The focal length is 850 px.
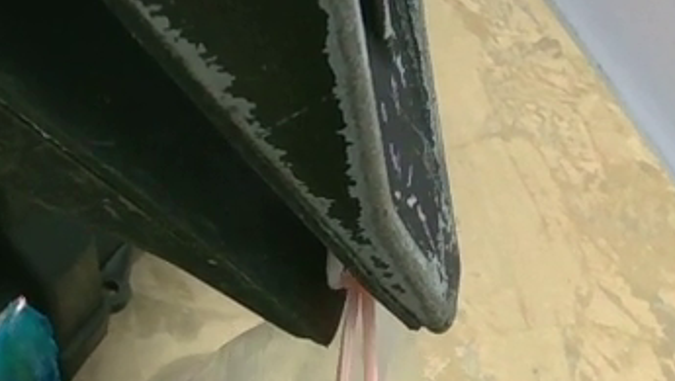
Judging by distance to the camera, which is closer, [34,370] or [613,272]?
[34,370]

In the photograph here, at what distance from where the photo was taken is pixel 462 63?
24.83 inches

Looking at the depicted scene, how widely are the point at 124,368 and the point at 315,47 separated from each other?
38.0 centimetres

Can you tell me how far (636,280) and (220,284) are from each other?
1.586 ft

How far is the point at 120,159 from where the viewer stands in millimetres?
92

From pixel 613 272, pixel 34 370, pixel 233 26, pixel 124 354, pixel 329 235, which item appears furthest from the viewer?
pixel 613 272

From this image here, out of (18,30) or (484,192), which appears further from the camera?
(484,192)

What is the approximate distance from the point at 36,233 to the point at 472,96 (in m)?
0.398

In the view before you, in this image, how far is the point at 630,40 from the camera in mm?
665

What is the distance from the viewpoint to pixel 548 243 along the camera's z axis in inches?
21.52

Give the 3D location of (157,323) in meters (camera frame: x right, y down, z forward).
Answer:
(-0.095, 0.070, 0.444)

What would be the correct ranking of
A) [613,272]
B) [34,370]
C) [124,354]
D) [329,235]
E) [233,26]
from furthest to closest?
[613,272] → [124,354] → [34,370] → [329,235] → [233,26]

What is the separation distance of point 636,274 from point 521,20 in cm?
23.4

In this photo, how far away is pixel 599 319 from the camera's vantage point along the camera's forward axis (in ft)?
1.705

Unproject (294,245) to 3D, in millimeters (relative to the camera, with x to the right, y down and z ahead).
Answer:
(-6, 8, 115)

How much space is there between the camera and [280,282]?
112mm

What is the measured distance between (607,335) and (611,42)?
0.876 feet

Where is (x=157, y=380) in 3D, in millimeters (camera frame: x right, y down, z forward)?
(-91, 96, 424)

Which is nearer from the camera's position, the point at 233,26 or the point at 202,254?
the point at 233,26

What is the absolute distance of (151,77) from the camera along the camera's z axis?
0.098 meters

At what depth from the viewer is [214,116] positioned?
8.4cm

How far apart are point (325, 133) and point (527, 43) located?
24.01 inches

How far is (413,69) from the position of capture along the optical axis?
11.0cm
